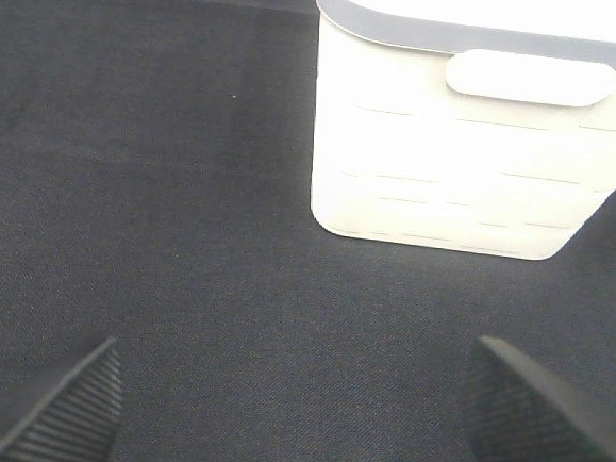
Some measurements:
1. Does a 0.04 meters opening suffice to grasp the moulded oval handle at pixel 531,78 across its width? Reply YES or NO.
YES
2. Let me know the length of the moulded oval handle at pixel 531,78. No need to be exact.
0.09 meters
